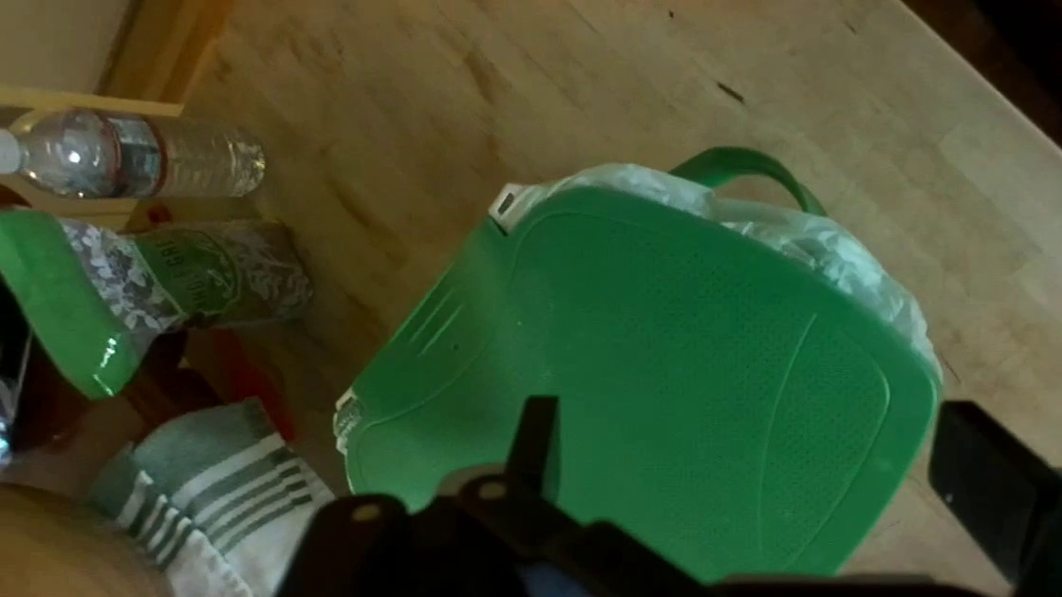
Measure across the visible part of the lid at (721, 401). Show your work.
Actual span ≈ 21.8 cm
Opposite edges: (406, 324), (917, 449)
Span in the image = √((917 - 406)² + (449 - 324)²) = 526 px
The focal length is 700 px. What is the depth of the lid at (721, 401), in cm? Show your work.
Depth = focal length × actual span / span in the image = 700 × 21.8 / 526 = 29.0 cm
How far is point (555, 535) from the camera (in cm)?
9.8
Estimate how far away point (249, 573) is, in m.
0.49
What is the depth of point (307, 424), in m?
0.66
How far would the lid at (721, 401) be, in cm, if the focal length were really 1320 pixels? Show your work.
Depth = focal length × actual span / span in the image = 1320 × 21.8 / 526 = 54.7 cm
